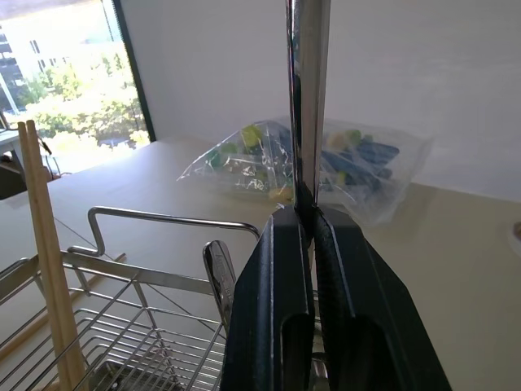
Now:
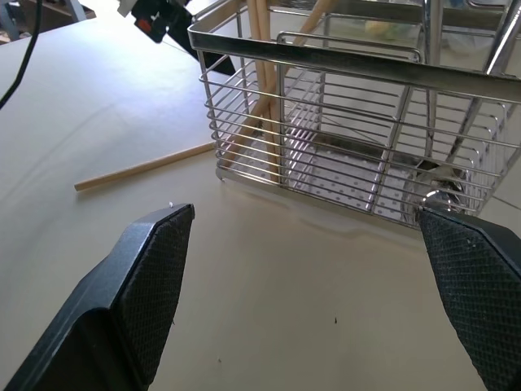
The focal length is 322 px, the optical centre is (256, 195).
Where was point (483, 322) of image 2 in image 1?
on the gripper
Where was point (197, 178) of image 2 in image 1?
out of view
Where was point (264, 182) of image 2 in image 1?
out of view
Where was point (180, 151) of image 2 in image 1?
out of view
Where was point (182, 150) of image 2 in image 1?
out of view
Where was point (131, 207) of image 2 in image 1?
out of view
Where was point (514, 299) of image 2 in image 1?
on the gripper
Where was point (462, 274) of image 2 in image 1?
on the gripper
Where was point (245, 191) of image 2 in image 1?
out of view
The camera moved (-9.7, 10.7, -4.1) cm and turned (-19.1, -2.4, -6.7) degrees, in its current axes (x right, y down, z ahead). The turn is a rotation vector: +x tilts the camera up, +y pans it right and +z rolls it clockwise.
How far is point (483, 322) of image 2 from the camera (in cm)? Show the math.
Same point in image 1: it moves with the camera, so can't triangulate
Depth ≈ 7.0 cm
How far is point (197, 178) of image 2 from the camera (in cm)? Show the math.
Same point in image 1: out of view, so can't triangulate
Depth ≈ 31.5 cm
